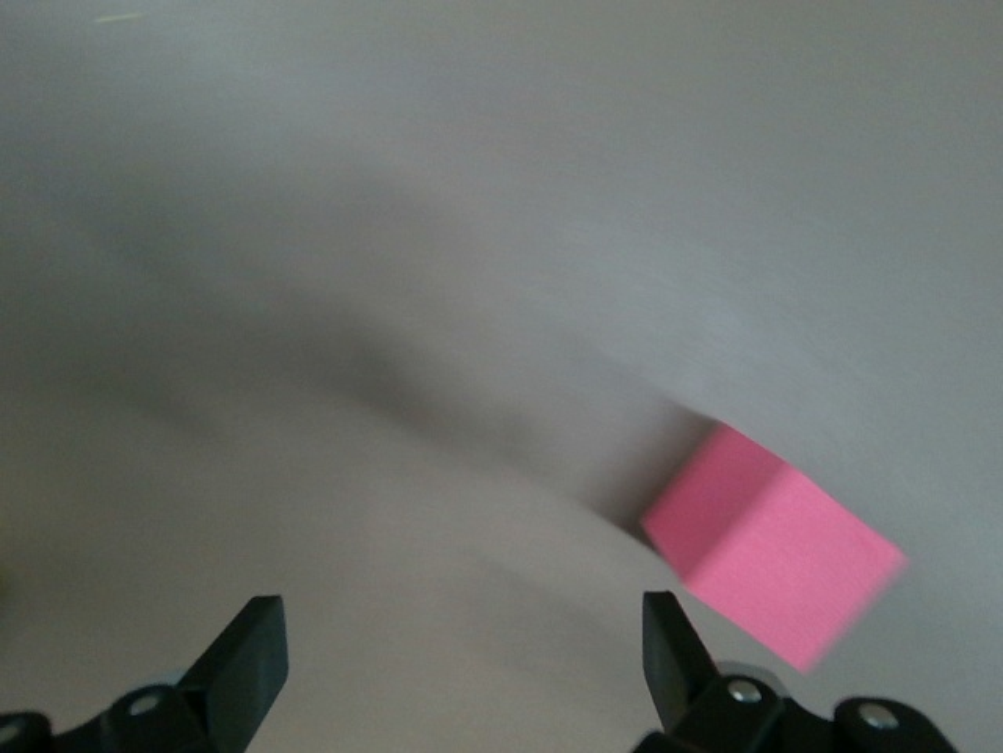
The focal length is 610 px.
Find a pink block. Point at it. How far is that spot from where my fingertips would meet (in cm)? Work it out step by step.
Where the fingertips would meet: pixel (465, 600), depth ≈ 16.4 cm
Pink block: pixel (764, 548), depth ≈ 22.0 cm
Ahead = object depth - fingertip depth = 22.0 - 16.4 = 5.6 cm
Right of the fingertips ≈ 10.5 cm
Down from the fingertips ≈ 0.2 cm
Distance = √(ahead² + right² + down²) = √(5.6² + 10.5² + 0.2²) = 11.9 cm
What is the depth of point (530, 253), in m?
0.252
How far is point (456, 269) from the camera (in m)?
0.252
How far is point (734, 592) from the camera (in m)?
0.223
